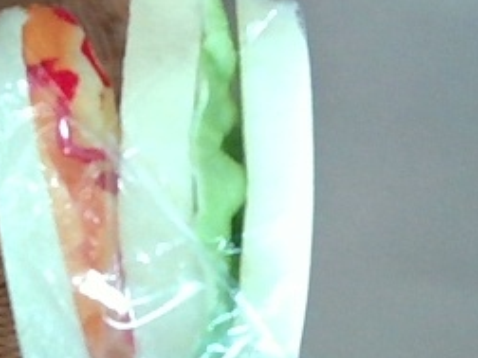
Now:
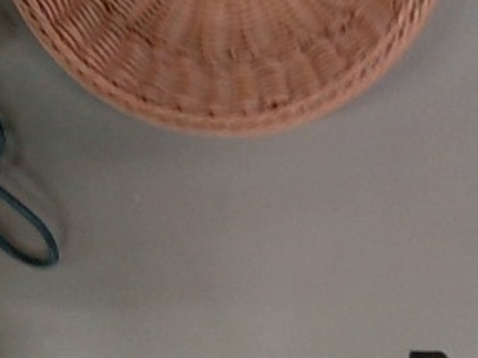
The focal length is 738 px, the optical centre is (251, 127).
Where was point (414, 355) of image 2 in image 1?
on the gripper
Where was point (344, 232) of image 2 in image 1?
out of view
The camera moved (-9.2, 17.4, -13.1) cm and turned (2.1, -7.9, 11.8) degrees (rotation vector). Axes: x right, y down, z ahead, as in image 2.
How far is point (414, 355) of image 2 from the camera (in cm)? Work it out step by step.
In image 1: it moves with the camera, so can't triangulate
Depth by eye ~ 14.1 cm
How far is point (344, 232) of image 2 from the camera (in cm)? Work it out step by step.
In image 1: out of view, so can't triangulate
Depth by eye ~ 58.6 cm
